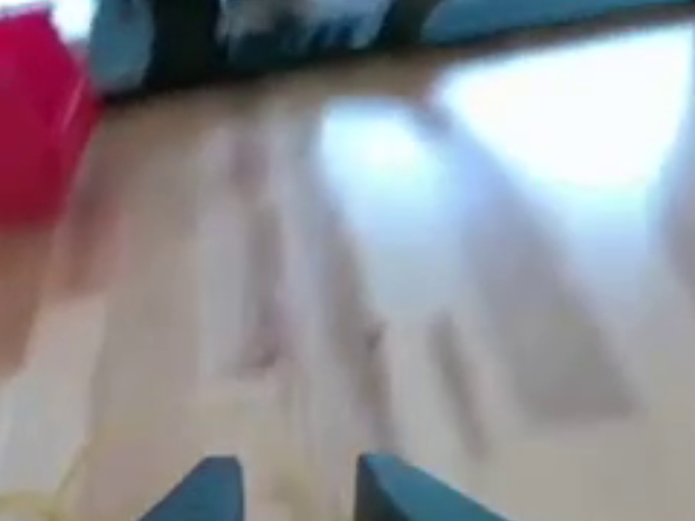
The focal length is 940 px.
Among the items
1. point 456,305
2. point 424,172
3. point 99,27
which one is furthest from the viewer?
point 99,27

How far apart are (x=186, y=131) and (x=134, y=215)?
109mm

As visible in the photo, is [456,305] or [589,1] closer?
[456,305]

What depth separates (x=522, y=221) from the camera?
525 mm

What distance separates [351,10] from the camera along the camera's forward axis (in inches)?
29.24

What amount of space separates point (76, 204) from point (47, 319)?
0.120m

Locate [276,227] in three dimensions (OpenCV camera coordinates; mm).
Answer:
(-42, -18, 540)

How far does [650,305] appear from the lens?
0.463 m

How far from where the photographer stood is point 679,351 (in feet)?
1.433

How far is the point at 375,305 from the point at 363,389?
0.202ft

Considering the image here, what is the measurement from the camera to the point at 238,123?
0.655m

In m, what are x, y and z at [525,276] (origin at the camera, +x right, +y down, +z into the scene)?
(0.085, 0.009, 0.484)

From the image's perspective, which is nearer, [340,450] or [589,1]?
[340,450]

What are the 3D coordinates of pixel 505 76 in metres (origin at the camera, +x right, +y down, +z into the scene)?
(0.103, -0.123, 0.677)

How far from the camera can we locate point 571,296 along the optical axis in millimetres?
470

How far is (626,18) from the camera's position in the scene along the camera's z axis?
73.4cm

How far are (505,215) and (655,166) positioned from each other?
97 millimetres

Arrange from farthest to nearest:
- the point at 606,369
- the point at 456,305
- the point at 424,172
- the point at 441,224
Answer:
the point at 424,172 → the point at 441,224 → the point at 456,305 → the point at 606,369

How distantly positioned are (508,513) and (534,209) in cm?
21.5

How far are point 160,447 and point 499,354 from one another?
0.158 m

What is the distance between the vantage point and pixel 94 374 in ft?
1.466

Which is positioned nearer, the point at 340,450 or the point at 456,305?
the point at 340,450

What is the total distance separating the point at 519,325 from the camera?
17.79 inches
